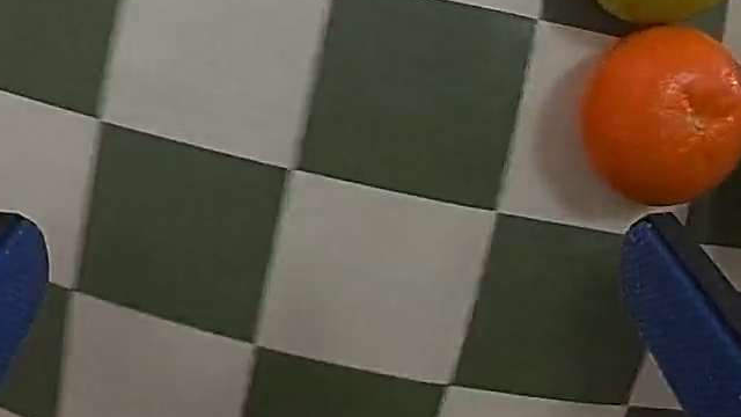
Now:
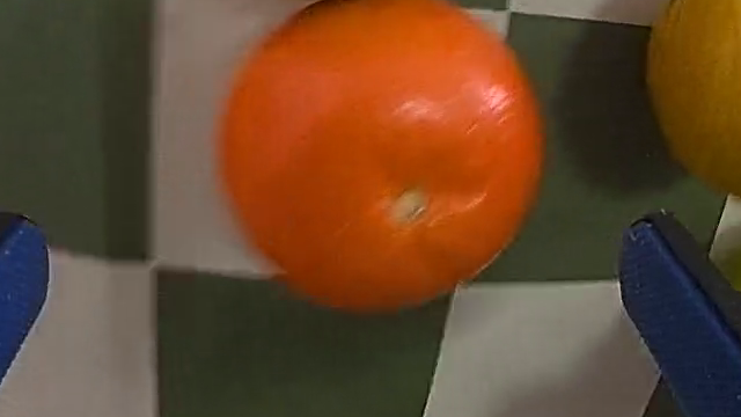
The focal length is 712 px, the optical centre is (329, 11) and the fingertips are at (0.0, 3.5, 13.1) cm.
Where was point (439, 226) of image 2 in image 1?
[712, 135]
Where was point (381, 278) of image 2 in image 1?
[680, 168]
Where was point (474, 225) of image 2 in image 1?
[727, 136]
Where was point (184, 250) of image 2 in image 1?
[517, 202]
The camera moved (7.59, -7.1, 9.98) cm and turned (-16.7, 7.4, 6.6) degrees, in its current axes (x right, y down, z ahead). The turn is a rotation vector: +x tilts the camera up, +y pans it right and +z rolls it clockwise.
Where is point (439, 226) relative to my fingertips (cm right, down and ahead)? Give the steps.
In image 1: (712, 135)
Lens distortion: large, but it has little effect on this depth
Without the rotation = (712, 135) rotated by (16.7, -7.4, -6.6) degrees = (600, -112)
Parallax in y = -112 − 226 = -338 px
Pixels from centre = -112 − 11 = -123 px
Depth = (focal length × move down − pixels from centre × move ahead) / parallax = (712 × (-7.1) − (-123) × 9.98) / (-338) = (-5055.2 − (-1227.54)) / (-338) = -3827.66 / (-338) = 11.3 cm
Right of the camera = (x − centre x) × depth / focal length = (439 − 329) × 11.3 / 712 = 1.7 cm
Down from the camera = (y − centre y) × depth / focal length = (226 − 11) × 11.3 / 712 = 3.4 cm
Offset = (right, down, depth) − fingertips = (1.7, 3.4, 11.3) − (0.0, 3.5, 13.1) = (1.7, -0.1, -1.8) cm
Between the fingers? yes
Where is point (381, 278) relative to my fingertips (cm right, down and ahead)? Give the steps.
In image 1: (680, 168)
Lens distortion: large, but it has little effect on this depth
Without the rotation = (680, 168) rotated by (16.7, -7.4, -6.6) degrees = (571, -78)
Parallax in y = -78 − 278 = -356 px
Pixels from centre = -78 − 11 = -89 px
Depth = (focal length × move down − pixels from centre × move ahead) / parallax = (712 × (-7.1) − (-89) × 9.98) / (-356) = (-5055.2 − (-888.22)) / (-356) = -4166.98 / (-356) = 11.7 cm
Right of the camera ≈ 0.9 cm
Down from the camera ≈ 4.6 cm
Offset = (right, down, depth) − fingertips = (0.9, 4.6, 11.7) − (0.0, 3.5, 13.1) = (0.9, 1.1, -1.4) cm
Between the fingers? yes
